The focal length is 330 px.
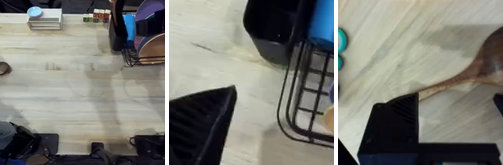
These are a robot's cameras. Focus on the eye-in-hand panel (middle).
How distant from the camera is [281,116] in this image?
44.0 centimetres

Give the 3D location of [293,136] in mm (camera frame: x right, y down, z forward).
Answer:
(55, 71, 433)

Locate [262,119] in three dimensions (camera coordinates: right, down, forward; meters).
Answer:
(0.015, 0.048, 0.441)

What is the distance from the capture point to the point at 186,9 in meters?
0.484

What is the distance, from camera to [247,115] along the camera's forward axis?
0.445 metres

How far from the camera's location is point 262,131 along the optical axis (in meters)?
0.438

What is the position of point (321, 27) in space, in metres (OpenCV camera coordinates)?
(0.083, -0.066, 0.383)

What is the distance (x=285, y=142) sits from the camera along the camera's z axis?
43.2 centimetres

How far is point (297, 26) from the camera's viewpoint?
355 millimetres

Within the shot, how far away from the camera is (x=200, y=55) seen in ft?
1.534

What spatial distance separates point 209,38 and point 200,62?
3.6 cm

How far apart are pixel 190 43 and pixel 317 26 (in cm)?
18.3

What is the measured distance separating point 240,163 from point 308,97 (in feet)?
0.395

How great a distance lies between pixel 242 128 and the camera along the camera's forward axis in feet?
1.450

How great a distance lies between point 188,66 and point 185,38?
0.041 m

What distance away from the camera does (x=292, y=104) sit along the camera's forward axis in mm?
441
